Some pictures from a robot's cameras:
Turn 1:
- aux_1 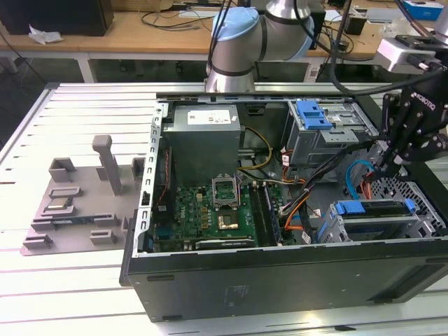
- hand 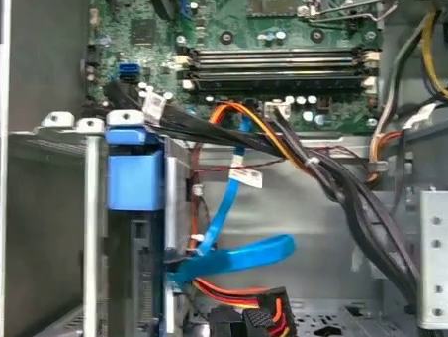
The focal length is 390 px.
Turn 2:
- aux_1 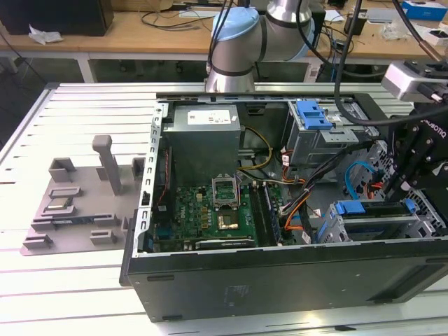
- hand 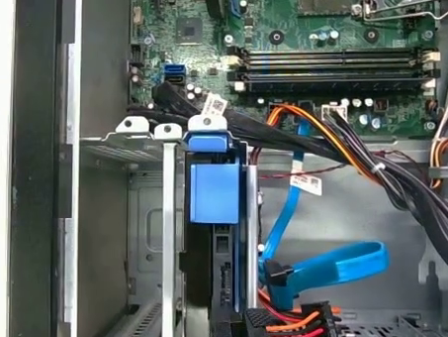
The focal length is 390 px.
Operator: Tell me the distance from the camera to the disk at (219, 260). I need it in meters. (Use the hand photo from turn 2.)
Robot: 0.177
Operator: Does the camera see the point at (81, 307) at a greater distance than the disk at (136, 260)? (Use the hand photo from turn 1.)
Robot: yep
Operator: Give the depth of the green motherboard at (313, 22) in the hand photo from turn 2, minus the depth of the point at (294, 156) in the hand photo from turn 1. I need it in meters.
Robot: 0.050
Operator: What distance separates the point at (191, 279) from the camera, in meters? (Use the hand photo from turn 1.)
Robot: 0.208
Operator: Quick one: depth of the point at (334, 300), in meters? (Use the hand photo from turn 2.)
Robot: 0.322
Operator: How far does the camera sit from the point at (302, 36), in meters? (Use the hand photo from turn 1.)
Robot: 0.330
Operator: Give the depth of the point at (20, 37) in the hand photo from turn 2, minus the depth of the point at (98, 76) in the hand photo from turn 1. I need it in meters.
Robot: -0.169
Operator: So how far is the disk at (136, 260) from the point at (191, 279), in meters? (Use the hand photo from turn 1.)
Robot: 0.034
